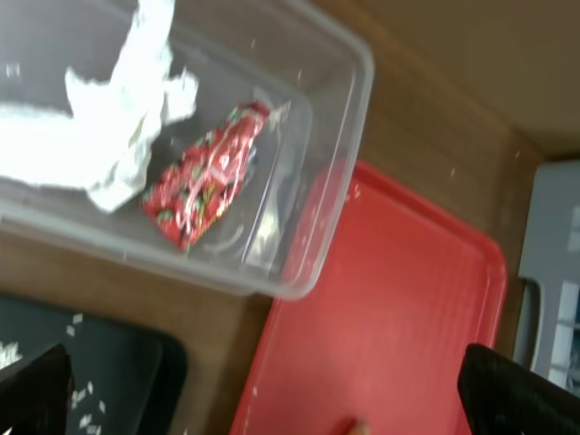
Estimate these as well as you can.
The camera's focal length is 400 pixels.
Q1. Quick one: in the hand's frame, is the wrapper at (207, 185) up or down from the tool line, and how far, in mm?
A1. Down by 40 mm

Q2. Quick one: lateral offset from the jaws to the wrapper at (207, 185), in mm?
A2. Left by 48 mm

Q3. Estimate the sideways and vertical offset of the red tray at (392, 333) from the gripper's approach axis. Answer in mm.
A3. Right by 128 mm, down by 214 mm

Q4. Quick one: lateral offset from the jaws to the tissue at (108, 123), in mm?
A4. Left by 100 mm

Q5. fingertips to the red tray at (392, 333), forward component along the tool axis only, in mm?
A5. 252 mm

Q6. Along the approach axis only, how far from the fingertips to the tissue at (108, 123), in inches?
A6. 7.1 in

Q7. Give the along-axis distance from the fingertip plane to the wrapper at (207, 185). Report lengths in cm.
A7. 22.6 cm

